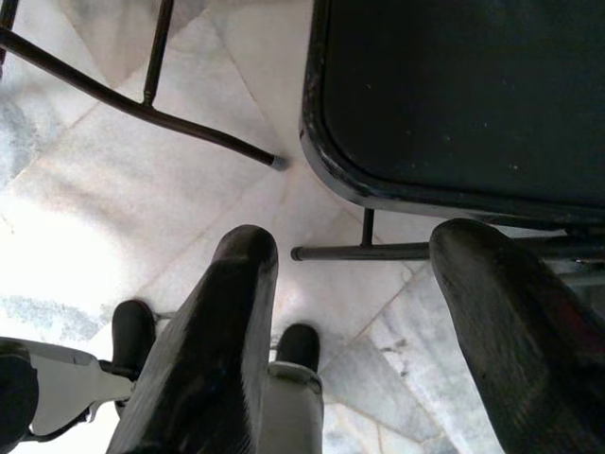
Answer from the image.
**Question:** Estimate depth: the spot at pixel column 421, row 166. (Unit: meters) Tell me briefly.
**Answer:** 0.266 metres or so.

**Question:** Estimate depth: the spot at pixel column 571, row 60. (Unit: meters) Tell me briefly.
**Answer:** 0.277 metres or so.

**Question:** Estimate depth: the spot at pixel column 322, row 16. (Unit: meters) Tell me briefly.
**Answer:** 0.310 metres or so.

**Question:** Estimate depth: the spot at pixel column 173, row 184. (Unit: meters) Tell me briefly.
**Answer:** 0.672 metres or so.

